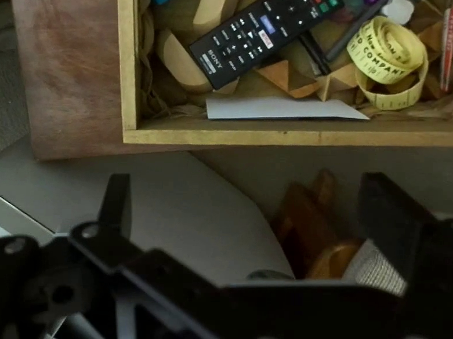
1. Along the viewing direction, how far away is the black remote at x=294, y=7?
362 mm
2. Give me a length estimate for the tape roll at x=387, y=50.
87 mm
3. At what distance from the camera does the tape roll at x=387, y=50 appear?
364 mm
